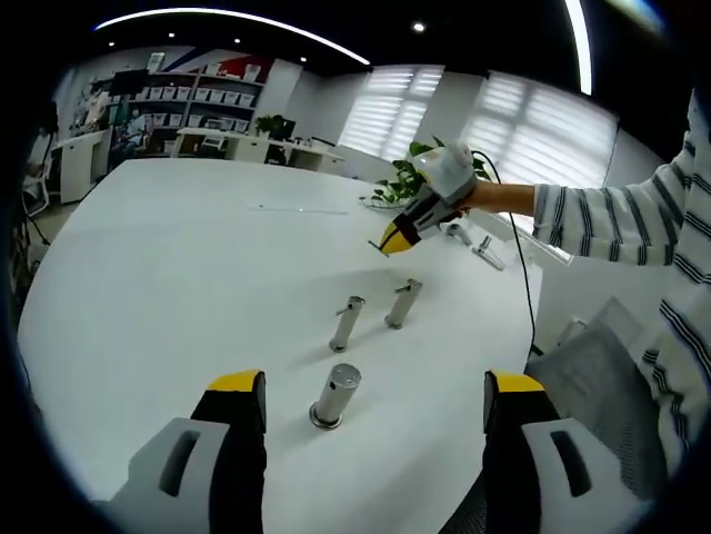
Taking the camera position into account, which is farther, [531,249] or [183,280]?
[531,249]

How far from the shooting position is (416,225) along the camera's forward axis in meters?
0.340

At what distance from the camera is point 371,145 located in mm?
3385

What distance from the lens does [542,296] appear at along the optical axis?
1881 millimetres

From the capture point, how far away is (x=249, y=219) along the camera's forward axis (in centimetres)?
40.2

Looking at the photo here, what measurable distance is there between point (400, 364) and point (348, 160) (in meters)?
4.055

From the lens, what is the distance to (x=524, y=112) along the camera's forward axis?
174.8 cm

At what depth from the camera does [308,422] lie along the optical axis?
15.0 cm

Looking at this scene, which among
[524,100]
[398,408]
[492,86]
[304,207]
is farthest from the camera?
[492,86]

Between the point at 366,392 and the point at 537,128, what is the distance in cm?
285.3

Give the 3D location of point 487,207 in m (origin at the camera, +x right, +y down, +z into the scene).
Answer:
(0.167, -0.092, 0.303)

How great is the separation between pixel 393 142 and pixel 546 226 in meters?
3.360

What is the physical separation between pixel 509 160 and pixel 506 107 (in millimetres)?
713

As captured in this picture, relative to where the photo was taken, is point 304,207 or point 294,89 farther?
point 294,89

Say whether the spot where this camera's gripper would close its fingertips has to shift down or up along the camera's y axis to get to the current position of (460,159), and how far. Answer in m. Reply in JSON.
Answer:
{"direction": "up", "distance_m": 0.197}

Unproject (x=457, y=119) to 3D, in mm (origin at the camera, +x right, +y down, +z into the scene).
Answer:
(1065, -1883, 2343)

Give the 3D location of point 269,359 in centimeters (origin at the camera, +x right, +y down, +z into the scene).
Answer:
(-9.1, 7.9, 18.6)

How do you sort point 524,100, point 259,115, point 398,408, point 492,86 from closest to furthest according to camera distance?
1. point 398,408
2. point 524,100
3. point 492,86
4. point 259,115

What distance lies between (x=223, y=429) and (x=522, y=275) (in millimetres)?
1173

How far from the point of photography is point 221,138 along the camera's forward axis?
10.171 ft

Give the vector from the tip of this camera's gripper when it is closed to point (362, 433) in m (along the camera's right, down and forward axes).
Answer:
(-0.010, 0.072, 0.042)

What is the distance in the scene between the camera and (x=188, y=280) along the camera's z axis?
8.38 inches

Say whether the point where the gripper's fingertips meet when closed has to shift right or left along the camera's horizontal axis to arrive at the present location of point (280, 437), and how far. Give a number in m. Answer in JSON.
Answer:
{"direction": "left", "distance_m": 0.069}

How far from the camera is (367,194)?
3.416 feet

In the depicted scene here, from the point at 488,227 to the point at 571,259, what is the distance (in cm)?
97.4

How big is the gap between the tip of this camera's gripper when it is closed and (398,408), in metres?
0.103

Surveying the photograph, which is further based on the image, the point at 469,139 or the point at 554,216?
the point at 469,139
